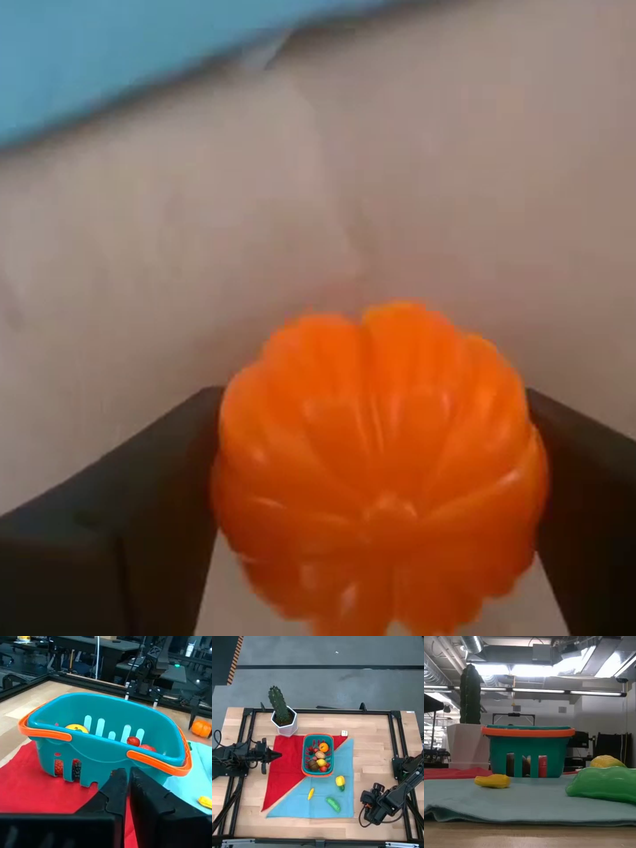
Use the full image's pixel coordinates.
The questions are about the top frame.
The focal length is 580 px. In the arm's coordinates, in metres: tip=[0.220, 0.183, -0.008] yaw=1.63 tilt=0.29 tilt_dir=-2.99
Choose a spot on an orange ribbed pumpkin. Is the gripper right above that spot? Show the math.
Orange ribbed pumpkin: at (380, 463)
Spot straight below the gripper: (382, 412)
Offset right in the image ≈ -0.002 m
Offset up in the image ≈ 0.001 m
Image right, in the arm's axes = (cos(yaw), sin(yaw)) = (cos(1.63), sin(1.63)) = (-0.059, 0.998)
Image up, in the arm's axes = (-sin(yaw), cos(yaw)) = (-0.998, -0.059)
Move = offset right × image right + offset up × image up = -0.002 × (-0.059, 0.998) + 0.001 × (-0.998, -0.059) = (-0.001, -0.002) m
New position = tip + move = (0.220, 0.183) + (-0.001, -0.002) = (0.219, 0.181) m
Distance to move = √((-0.001)² + (-0.002)²) = 0.002 m
Lined up (within 0.02 m)? 0.002 < 0.02, so yes
